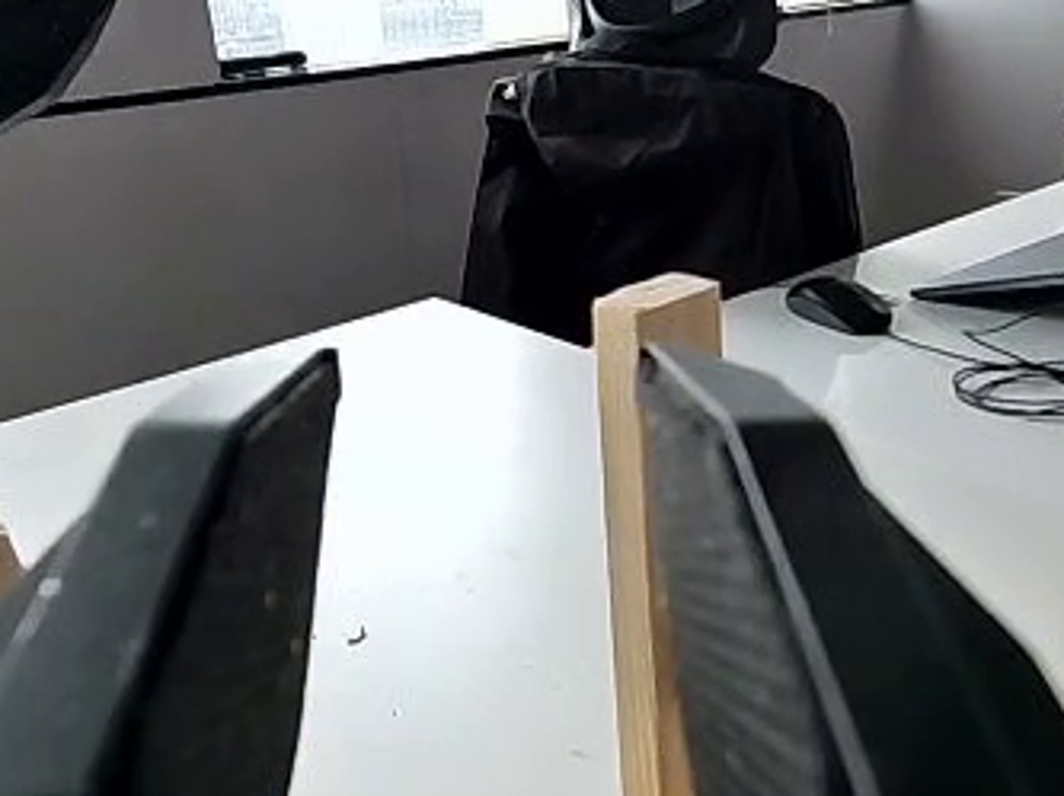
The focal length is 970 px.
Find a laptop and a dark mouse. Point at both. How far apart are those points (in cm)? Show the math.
Laptop: at (1052, 273), depth ~ 84.0 cm
Dark mouse: at (841, 305), depth ~ 88.4 cm
Difference across the image ~ 17.0 cm
Depth difference = 88.4 - 84.0 = 4.4 cm
Distance = sqrt(difference across the image**2 + depth difference**2) = sqrt(17.0**2 + 4.4**2) = 17.6 cm
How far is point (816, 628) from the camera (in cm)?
6.1
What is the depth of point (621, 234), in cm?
112.9
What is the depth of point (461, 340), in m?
0.94
